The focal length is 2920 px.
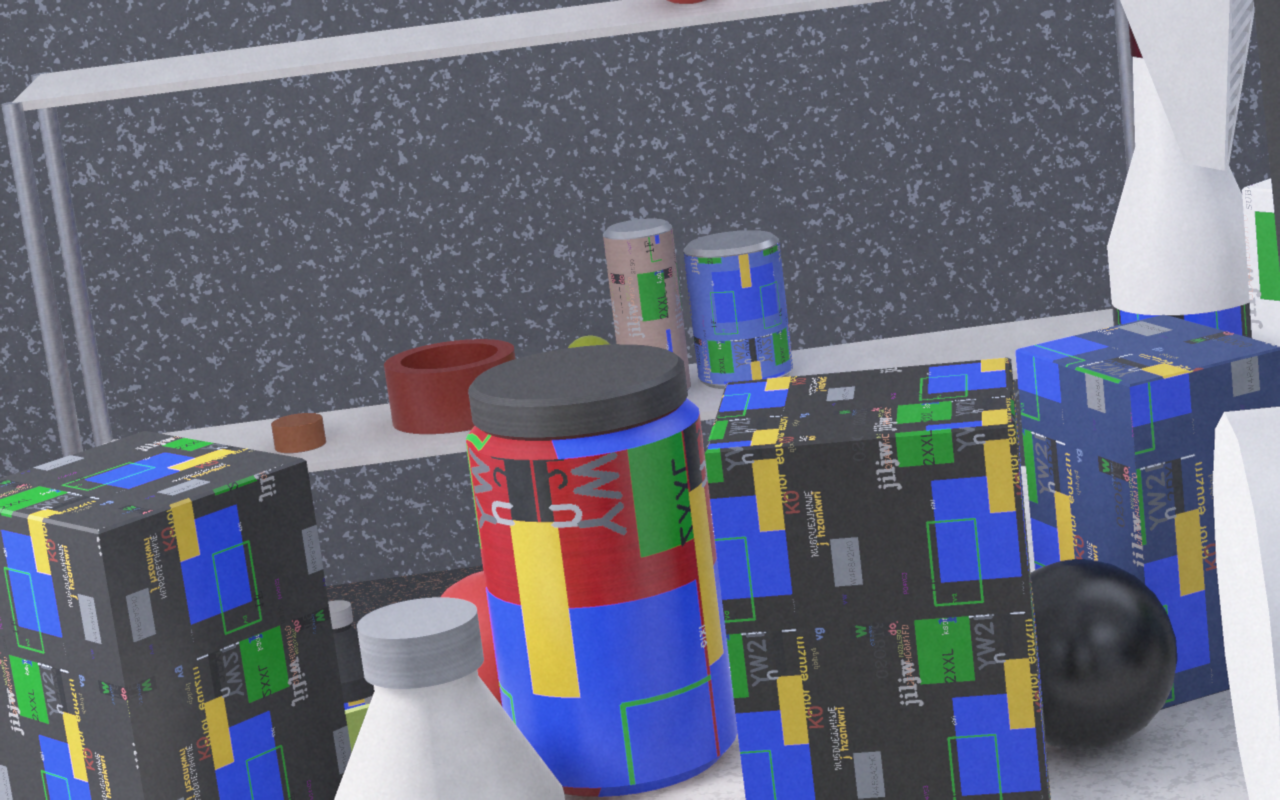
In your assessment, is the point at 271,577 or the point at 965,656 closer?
the point at 965,656

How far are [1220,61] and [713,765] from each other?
0.343 meters

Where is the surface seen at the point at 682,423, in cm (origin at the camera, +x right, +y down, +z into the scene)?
(1.5, 0.8, 102.2)

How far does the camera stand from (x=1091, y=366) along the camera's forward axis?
105.5cm

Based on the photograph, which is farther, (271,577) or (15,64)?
(15,64)

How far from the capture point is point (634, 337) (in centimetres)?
222.2

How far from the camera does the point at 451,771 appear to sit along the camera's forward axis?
0.713 metres

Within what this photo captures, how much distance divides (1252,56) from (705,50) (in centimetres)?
71.1

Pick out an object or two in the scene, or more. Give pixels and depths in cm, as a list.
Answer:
- ball (1099, 653): 99.3 cm

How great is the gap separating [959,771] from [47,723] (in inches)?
9.45

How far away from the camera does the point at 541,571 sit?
3.335 feet

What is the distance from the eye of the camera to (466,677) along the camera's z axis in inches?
28.38

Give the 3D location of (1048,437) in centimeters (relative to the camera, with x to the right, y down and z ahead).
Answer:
(15.1, 1.4, 108.4)

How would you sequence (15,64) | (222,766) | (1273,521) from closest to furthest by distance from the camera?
(1273,521)
(222,766)
(15,64)

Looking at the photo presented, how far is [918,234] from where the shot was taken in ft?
12.518

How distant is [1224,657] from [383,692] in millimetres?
440

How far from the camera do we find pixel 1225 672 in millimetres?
1065

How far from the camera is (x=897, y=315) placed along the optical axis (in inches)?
151.20
